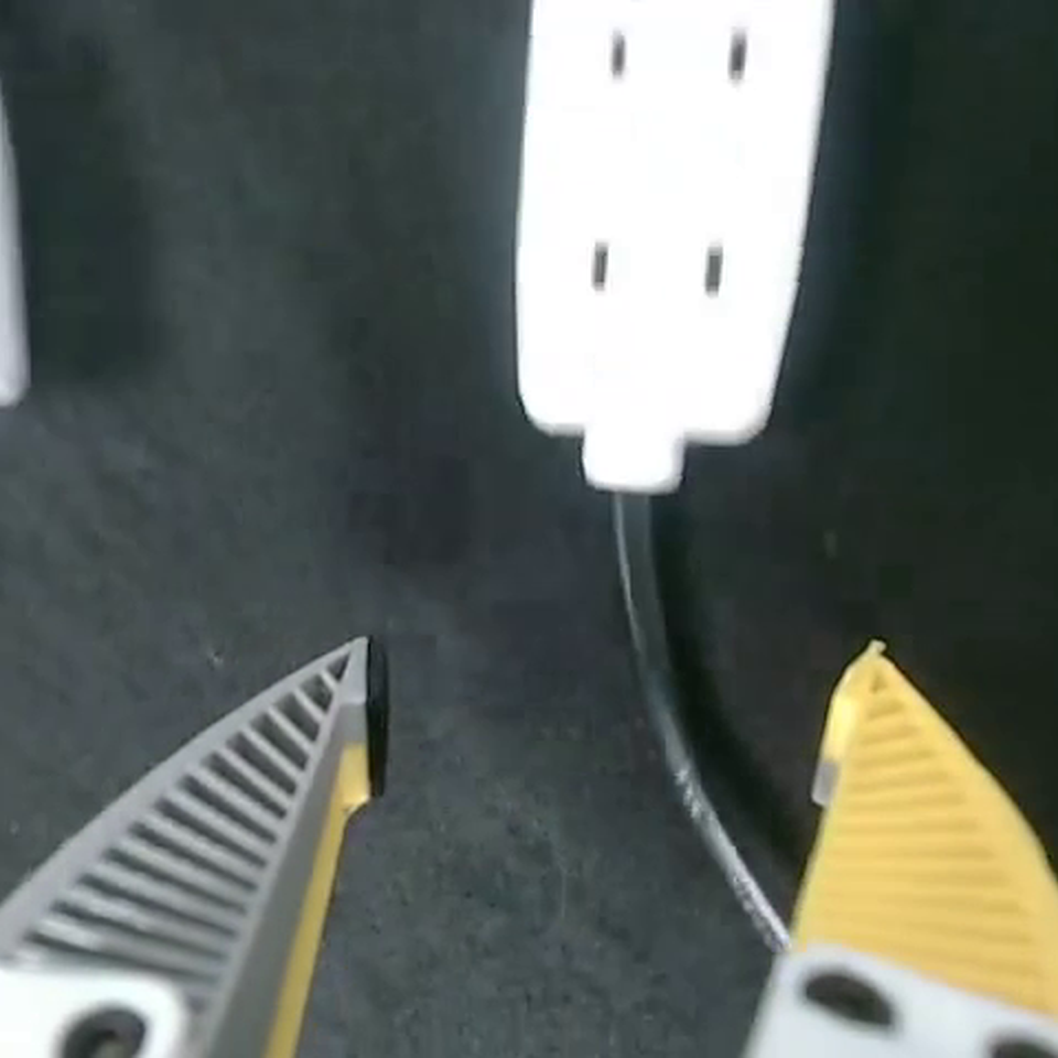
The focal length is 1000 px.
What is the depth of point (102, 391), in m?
0.142
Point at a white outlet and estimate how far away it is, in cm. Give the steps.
Position in the image: (675, 223)
Opposite edges: (516, 233), (800, 251)
Apparent size = √((800 - 516)² + (251 - 233)²) = 285 px
Physical size ≈ 3.1 cm
Depth = focal length × physical size / apparent size = 1000 × 3.1 / 285 = 10.9 cm
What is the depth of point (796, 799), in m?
0.136
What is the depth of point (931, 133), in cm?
12.0
